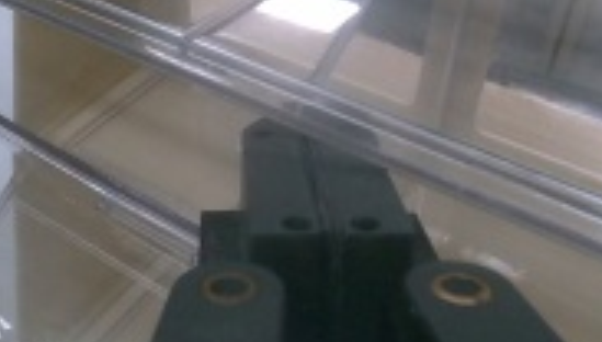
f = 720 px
Estimate the camera's range to the surface at column 360, row 310. [centimeters] Number only.
8
If I'm looking through this camera, how far away is the surface at column 106, row 18 (centimeters)? Number only.
13
How far away from the viewer does the surface at column 258, row 317 sit (centimeters)? Number only.
7
Is the surface at column 143, row 27 or is the surface at column 356, row 251 the farther one from the camera?
surface at column 143, row 27
